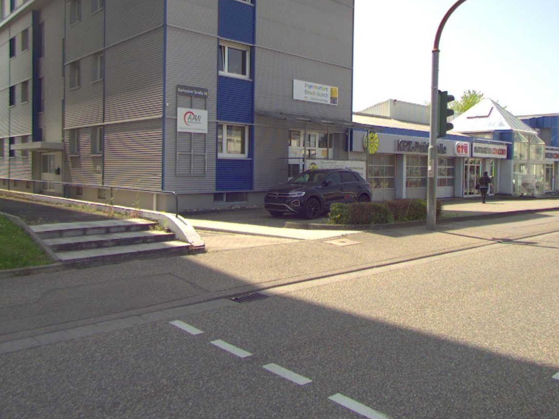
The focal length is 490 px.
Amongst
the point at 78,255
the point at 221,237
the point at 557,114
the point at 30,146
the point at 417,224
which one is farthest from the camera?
the point at 557,114

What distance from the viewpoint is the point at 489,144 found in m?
32.9

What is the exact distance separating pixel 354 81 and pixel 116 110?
11143mm

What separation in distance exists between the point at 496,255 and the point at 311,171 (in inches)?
317

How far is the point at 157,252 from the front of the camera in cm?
767

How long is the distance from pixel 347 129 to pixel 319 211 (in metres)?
8.43

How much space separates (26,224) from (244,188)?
11619mm

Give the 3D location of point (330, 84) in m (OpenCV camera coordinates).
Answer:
(2.28, -5.39, 21.98)

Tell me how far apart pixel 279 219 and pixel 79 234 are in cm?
765

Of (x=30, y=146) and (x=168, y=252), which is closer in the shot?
(x=168, y=252)

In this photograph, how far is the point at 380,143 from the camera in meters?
24.3

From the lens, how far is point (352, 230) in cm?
1137

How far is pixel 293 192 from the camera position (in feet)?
50.4

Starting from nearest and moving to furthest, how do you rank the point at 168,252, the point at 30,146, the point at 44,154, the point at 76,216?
the point at 168,252
the point at 76,216
the point at 30,146
the point at 44,154

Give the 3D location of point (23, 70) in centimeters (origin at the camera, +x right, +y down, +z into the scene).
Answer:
(-1434, -749, 2597)

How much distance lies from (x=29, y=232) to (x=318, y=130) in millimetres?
16264

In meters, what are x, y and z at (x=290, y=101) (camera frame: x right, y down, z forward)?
(0.44, -4.32, 20.21)

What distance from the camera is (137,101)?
17.2 metres

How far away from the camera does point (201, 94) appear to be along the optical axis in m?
17.0

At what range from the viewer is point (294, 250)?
8831mm

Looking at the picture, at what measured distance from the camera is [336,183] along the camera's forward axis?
16.1 metres

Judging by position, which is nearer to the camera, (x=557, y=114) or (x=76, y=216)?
(x=76, y=216)

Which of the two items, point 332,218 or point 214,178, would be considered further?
point 214,178
